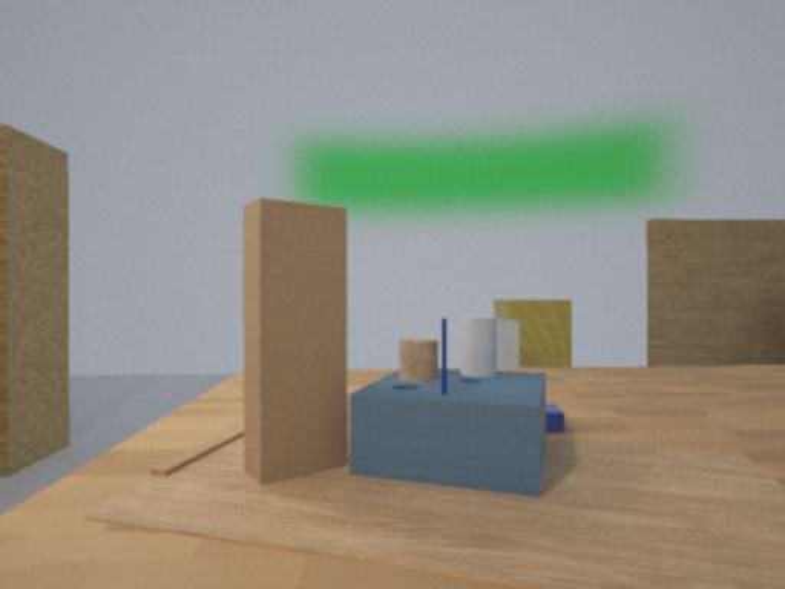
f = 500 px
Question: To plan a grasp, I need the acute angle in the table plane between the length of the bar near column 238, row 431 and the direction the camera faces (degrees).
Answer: 14 deg

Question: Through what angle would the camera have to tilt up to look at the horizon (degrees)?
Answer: 0 deg

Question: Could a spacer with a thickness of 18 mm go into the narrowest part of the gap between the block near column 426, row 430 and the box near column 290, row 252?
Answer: Nope

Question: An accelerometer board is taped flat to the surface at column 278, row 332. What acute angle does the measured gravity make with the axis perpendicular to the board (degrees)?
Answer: 90 deg

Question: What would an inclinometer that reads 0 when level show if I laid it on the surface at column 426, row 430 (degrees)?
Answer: 90 deg

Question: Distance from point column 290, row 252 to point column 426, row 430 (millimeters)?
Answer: 190 mm

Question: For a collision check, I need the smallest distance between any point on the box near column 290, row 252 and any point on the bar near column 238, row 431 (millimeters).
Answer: 59 mm

